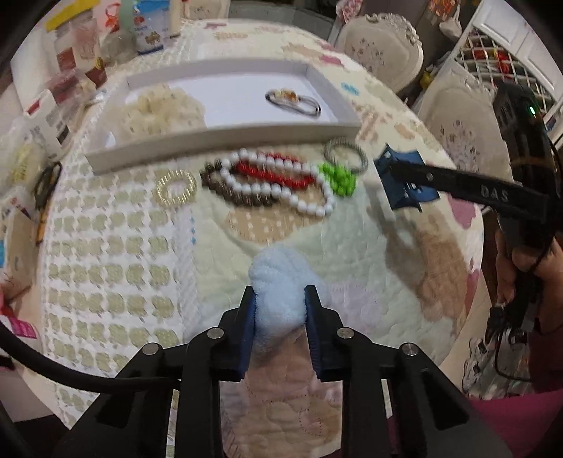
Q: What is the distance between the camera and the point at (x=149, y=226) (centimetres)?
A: 16.7
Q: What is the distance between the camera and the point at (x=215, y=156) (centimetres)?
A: 21.2
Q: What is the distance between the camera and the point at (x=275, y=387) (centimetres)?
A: 13.5
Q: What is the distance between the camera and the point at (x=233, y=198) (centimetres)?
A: 19.1
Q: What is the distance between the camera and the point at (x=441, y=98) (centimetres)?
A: 50.4
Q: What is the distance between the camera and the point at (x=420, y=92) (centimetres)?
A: 130.8
